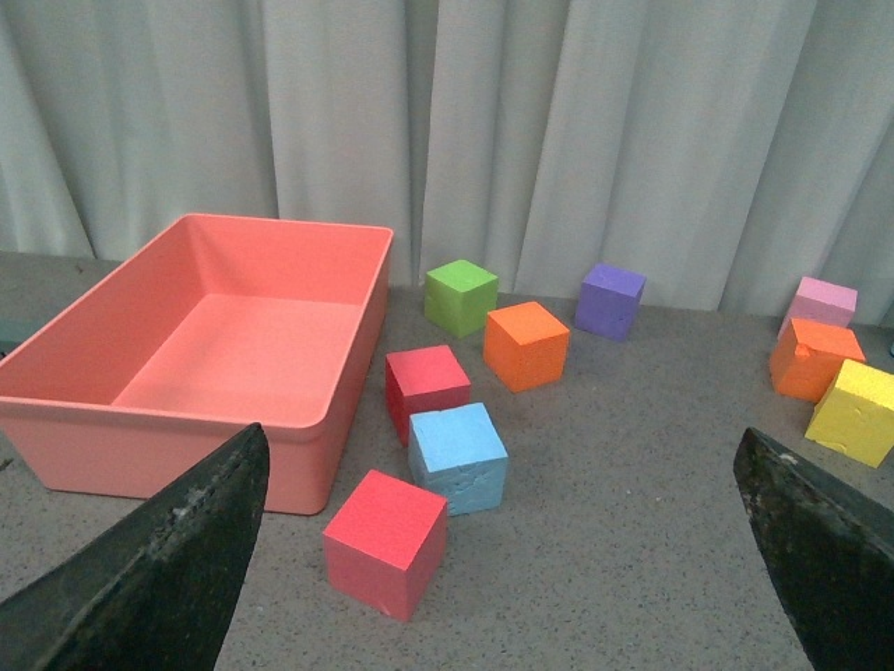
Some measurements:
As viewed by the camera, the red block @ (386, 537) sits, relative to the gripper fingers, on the left.
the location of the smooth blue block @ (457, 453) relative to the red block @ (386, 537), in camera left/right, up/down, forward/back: 4cm to the right, 4cm up and 7cm forward
